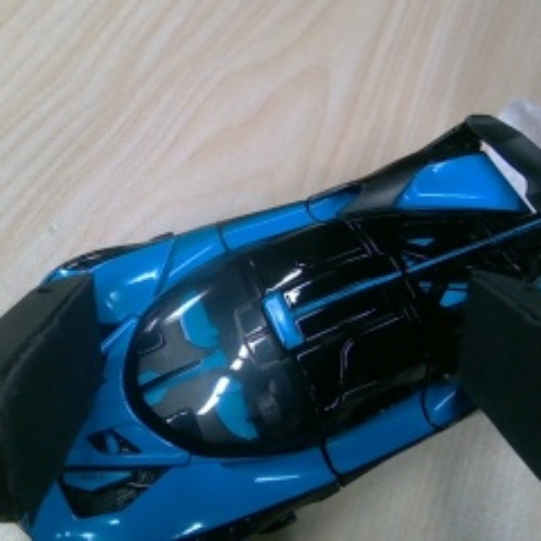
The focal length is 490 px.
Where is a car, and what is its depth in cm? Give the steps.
Location: (280, 314)
Opposite edges: (269, 210), (362, 474)
Size in the image = √((362 − 269)² + (474 − 210)²) = 280 px
True size ≈ 5.8 cm
Depth = focal length × true size / size in the image = 490 × 5.8 / 280 = 10.2 cm
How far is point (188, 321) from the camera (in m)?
0.091
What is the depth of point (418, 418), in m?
0.097
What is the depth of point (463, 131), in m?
0.130
